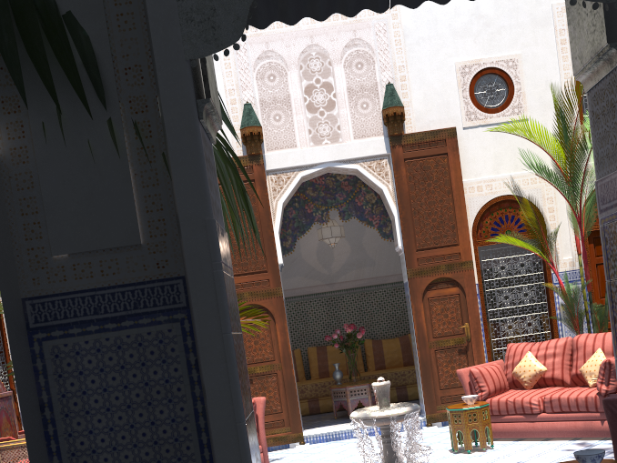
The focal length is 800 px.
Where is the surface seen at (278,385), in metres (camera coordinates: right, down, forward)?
(-0.26, 1.31, 6.77)

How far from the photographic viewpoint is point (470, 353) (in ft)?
22.3

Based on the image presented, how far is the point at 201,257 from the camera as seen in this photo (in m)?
2.04

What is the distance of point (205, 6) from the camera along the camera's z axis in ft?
6.95

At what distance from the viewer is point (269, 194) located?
703cm

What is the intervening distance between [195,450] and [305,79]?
5249 mm

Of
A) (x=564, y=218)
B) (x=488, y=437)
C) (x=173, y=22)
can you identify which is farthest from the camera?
(x=564, y=218)

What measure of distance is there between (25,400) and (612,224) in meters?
1.70

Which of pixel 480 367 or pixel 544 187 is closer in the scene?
pixel 480 367

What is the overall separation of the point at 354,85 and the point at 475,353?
2511 mm

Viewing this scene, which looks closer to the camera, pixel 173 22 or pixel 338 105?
pixel 173 22

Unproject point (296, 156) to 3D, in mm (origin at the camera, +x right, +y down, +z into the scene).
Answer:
(-102, -617, 7058)

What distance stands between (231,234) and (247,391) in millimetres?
4772

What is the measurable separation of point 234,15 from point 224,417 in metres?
1.00

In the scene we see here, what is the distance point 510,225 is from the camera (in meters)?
7.01

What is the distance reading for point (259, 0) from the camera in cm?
306

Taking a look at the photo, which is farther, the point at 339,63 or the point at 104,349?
the point at 339,63

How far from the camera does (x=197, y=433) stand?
2.27 metres

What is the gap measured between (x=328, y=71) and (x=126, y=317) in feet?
16.9

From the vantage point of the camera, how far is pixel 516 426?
5.53 m

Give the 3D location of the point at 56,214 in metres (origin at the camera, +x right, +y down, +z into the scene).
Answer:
(-0.71, -0.04, 2.34)

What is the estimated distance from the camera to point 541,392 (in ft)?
18.3

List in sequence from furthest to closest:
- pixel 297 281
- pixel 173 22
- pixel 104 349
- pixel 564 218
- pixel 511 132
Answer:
pixel 297 281 > pixel 564 218 > pixel 511 132 > pixel 104 349 > pixel 173 22
